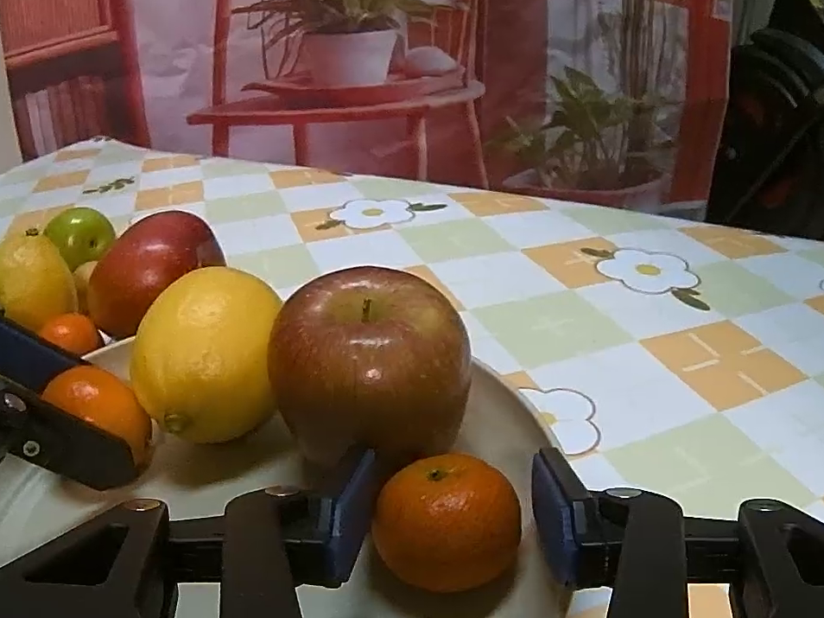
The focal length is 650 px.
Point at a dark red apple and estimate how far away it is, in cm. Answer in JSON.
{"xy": [368, 347], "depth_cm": 17.0}
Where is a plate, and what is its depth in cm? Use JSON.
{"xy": [18, 506], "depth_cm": 17.1}
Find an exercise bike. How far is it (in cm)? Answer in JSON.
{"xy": [810, 159], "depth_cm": 105.3}
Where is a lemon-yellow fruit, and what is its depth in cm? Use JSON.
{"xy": [200, 378], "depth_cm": 18.4}
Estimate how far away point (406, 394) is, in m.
0.167
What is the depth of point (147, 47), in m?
0.787
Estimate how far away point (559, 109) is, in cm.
104.9
